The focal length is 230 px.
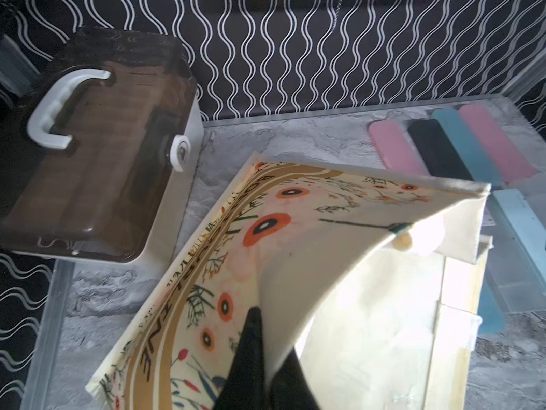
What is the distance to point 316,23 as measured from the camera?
433 millimetres

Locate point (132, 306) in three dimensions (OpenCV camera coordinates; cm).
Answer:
(-23.7, 16.0, 38.9)

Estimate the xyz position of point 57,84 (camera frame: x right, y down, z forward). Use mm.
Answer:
(-290, -152, 294)

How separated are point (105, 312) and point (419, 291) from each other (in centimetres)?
46.1

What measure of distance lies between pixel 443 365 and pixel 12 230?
46.0 cm

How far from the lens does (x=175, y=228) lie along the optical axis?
41.7 cm

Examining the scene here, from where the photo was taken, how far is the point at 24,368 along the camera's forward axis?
0.373m

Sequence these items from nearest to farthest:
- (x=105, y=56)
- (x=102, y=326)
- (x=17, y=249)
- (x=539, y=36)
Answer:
(x=17, y=249)
(x=105, y=56)
(x=102, y=326)
(x=539, y=36)

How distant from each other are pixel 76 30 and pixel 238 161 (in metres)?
0.348

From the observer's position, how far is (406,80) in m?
0.588

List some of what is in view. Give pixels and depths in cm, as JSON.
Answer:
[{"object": "brown-lidded box", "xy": [102, 149], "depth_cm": 26.7}]

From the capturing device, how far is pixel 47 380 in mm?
348

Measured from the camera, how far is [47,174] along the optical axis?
0.811 feet

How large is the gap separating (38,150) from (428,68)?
30.82 inches

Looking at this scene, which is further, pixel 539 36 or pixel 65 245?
pixel 539 36

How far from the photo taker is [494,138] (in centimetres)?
57.2

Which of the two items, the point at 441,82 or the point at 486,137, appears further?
the point at 441,82

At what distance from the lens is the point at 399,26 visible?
469 millimetres
